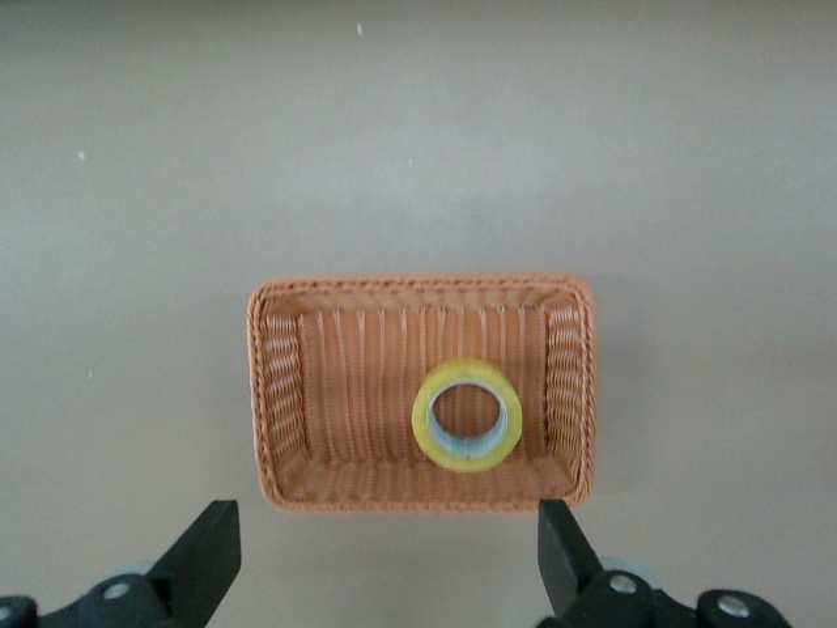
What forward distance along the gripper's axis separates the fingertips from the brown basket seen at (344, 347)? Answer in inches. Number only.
15.6

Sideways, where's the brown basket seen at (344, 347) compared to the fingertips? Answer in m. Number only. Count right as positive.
-0.076

